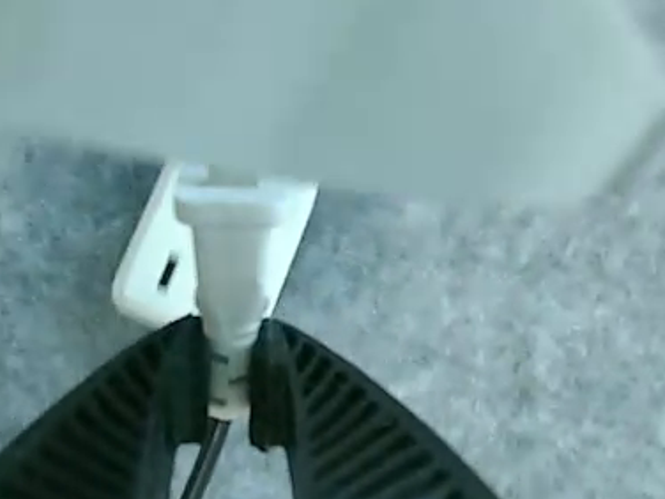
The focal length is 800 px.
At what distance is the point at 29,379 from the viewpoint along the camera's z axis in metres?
0.161

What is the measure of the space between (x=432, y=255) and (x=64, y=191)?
8.1 centimetres

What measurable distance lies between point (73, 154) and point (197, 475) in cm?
7.2

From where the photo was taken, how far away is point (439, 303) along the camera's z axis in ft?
0.583

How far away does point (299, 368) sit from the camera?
118 mm

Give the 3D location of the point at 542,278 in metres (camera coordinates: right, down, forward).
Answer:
(0.047, 0.006, 0.182)

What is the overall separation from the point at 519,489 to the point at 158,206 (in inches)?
3.79

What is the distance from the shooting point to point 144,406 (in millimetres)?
107

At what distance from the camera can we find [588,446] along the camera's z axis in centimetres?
17.9

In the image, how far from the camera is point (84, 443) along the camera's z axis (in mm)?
99

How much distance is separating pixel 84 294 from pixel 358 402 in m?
0.079

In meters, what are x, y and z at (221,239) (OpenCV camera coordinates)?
(-0.015, -0.001, 0.110)

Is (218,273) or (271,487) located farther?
(271,487)

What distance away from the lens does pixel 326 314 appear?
0.173m

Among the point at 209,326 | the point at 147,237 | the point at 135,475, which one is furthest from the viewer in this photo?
the point at 147,237

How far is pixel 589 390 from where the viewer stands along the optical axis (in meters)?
0.181

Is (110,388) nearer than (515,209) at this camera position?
Yes
